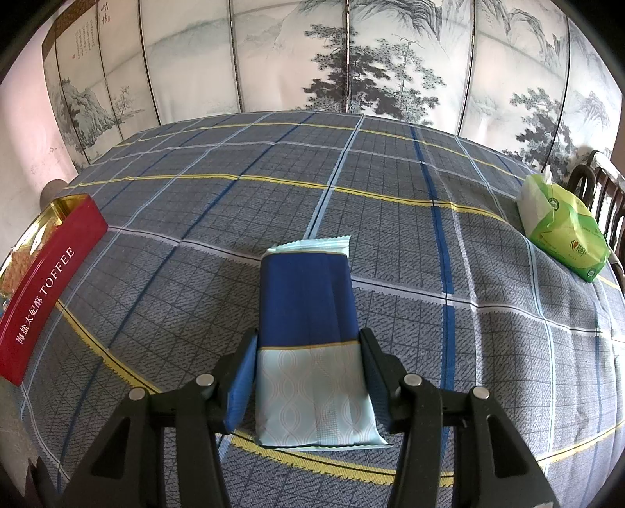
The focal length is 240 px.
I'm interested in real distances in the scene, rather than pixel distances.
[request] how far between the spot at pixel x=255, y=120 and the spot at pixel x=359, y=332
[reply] About 0.486 metres.
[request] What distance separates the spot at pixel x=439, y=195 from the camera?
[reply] About 0.210 metres.
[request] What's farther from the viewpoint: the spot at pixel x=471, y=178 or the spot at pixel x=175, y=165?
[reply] The spot at pixel x=175, y=165.
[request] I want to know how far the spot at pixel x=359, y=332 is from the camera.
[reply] About 0.113 metres.
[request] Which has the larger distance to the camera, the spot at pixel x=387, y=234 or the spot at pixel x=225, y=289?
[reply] The spot at pixel x=387, y=234.
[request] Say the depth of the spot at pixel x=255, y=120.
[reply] About 0.426 metres.
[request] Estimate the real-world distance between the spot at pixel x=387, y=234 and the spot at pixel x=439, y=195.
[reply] About 0.091 metres.
